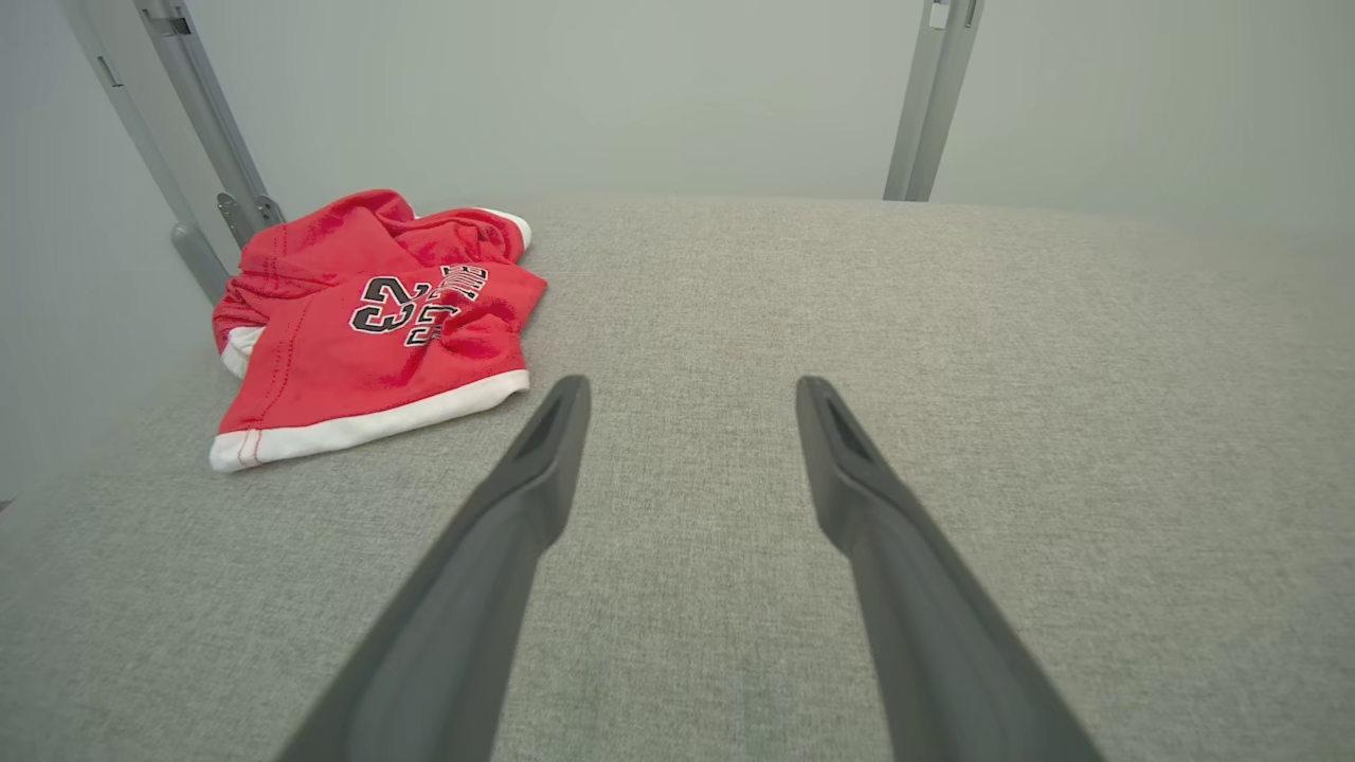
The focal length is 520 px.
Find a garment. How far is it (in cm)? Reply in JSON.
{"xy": [378, 303], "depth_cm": 25.3}
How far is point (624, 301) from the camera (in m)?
0.295
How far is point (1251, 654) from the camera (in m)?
0.149
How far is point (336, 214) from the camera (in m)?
0.314
